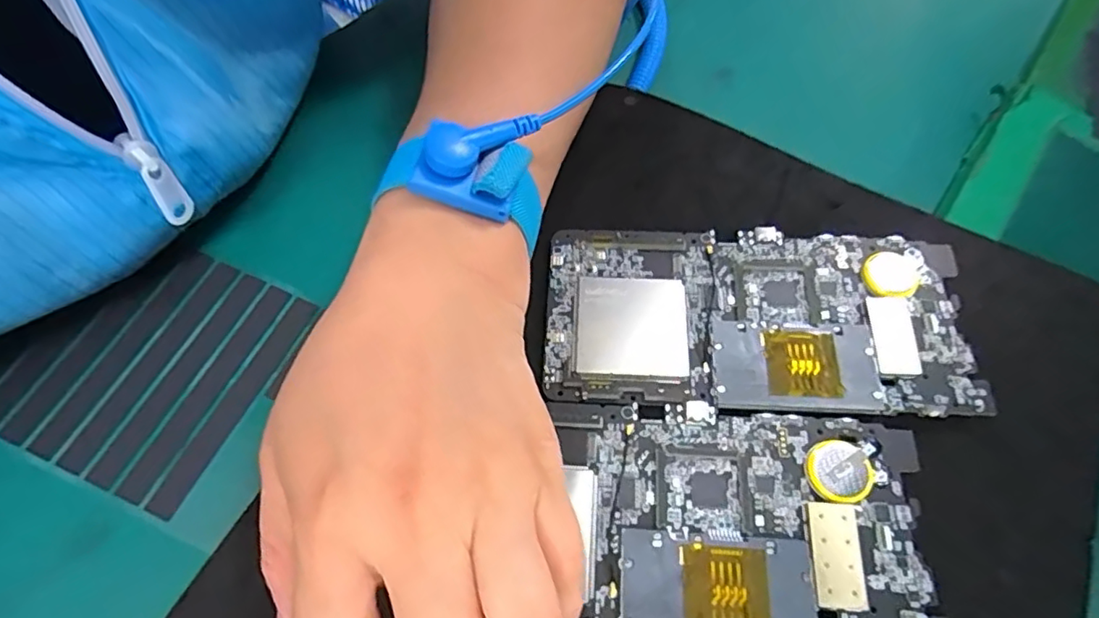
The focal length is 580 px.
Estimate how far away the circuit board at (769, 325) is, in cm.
21.6
